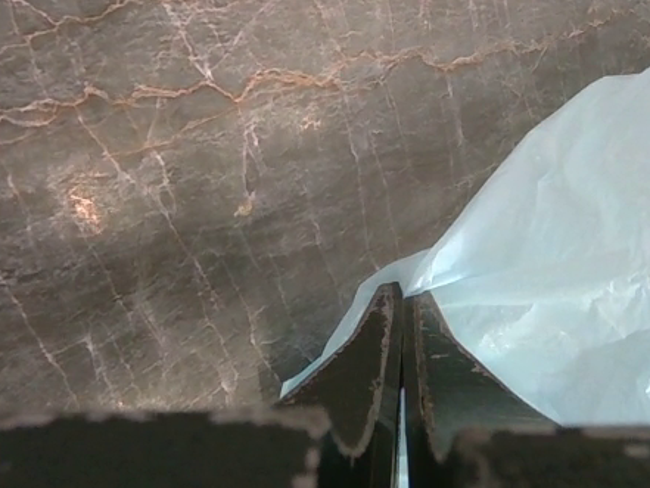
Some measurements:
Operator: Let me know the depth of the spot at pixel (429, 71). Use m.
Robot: 0.191
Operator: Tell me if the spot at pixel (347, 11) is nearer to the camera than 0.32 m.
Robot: yes
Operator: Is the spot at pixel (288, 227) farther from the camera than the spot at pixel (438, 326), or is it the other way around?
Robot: spot at pixel (288, 227)
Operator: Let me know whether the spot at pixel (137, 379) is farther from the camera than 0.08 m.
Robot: yes
